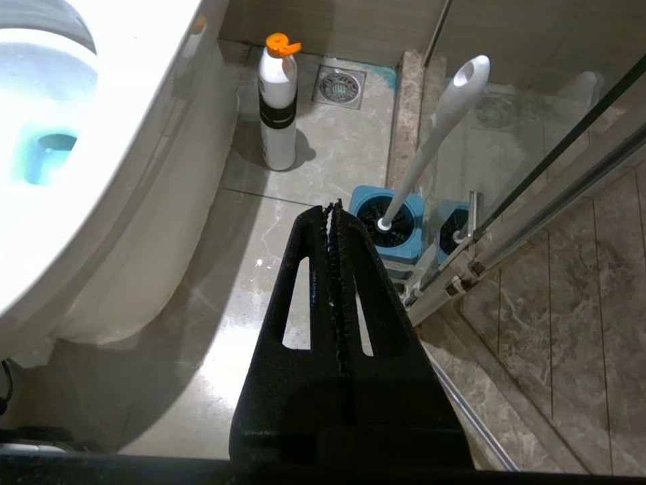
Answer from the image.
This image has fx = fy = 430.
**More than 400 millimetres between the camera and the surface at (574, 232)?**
Yes

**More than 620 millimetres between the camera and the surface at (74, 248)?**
No

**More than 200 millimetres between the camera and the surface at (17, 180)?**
Yes

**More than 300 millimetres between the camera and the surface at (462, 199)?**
Yes

